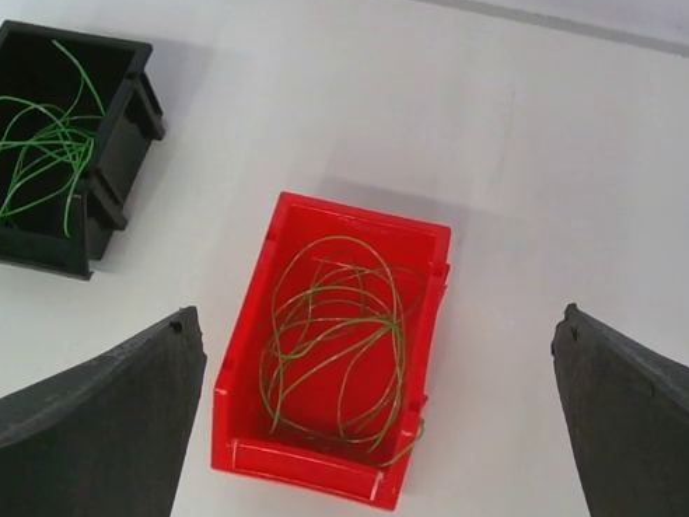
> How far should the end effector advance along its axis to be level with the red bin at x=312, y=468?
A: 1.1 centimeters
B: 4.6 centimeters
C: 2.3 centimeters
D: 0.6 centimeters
B
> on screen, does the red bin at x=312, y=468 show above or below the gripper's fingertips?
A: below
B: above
A
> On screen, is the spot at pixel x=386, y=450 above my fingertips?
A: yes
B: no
B
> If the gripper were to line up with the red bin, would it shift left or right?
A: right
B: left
B
